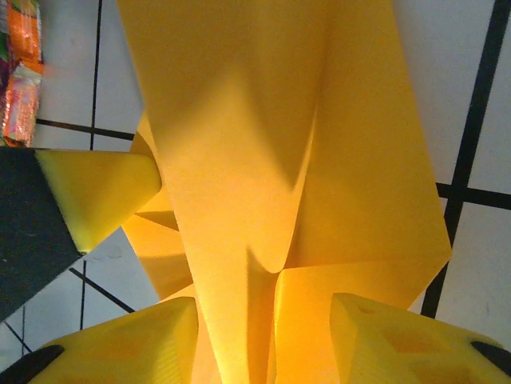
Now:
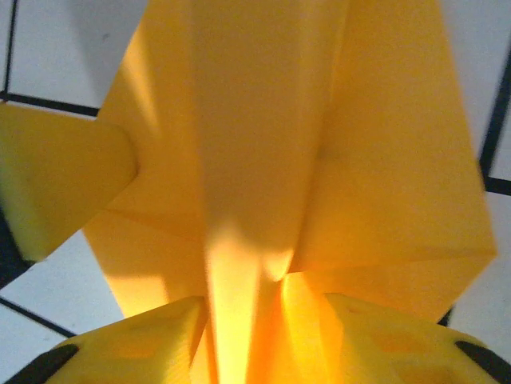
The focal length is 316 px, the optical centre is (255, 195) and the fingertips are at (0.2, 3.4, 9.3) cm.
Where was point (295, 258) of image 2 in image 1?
[289, 256]
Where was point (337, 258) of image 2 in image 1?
[325, 257]
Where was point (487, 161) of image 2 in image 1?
[463, 173]
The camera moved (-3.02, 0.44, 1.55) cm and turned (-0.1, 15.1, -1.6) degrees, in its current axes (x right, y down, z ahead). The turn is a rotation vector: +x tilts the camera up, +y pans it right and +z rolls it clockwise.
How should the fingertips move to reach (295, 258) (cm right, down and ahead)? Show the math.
Same point in image 1: (289, 256)
Lens distortion: small
Corrected for the turn = (289, 256) rotated by (0.1, -15.1, 1.6) degrees = (203, 256)
Disparity in x = 203 - 295 = -92 px
Pixels from centre = 203 - 255 = -52 px
Depth = (focal length * move right - pixels from centre * move ahead) / disparity = (316 * (-3.02) - (-52) * 1.55) / (-92) = (-954.32 - (-80.6)) / (-92) = -873.72 / (-92) = 9.5 cm
Right of the camera = (x - centre x) * depth / focal length = (295 - 255) * 9.5 / 316 = 1.2 cm
Down from the camera = (y - centre y) * depth / focal length = (258 - 195) * 9.5 / 316 = 1.9 cm
From the fingertips = (right, down, depth) - fingertips = (1.2, 1.9, 9.5) - (0.2, 3.4, 9.3) = (1.0, -1.5, 0.2) cm
Would the fingertips close on that exact spot? maybe
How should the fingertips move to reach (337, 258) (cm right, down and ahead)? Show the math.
Same point in image 1: (325, 257)
Lens distortion: small
Corrected for the turn = (325, 257) rotated by (0.1, -15.1, 1.6) degrees = (239, 256)
Disparity in x = 239 - 337 = -98 px
Pixels from centre = 239 - 255 = -16 px
Depth = (focal length * move right - pixels from centre * move ahead) / disparity = (316 * (-3.02) - (-16) * 1.55) / (-98) = (-954.32 - (-24.8)) / (-98) = -929.52 / (-98) = 9.5 cm
Right of the camera = (x - centre x) * depth / focal length = (337 - 255) * 9.5 / 316 = 2.5 cm
Down from the camera = (y - centre y) * depth / focal length = (258 - 195) * 9.5 / 316 = 1.9 cm
From the fingertips = (right, down, depth) - fingertips = (2.5, 1.9, 9.5) - (0.2, 3.4, 9.3) = (2.3, -1.5, 0.2) cm
Would the fingertips close on that exact spot? maybe
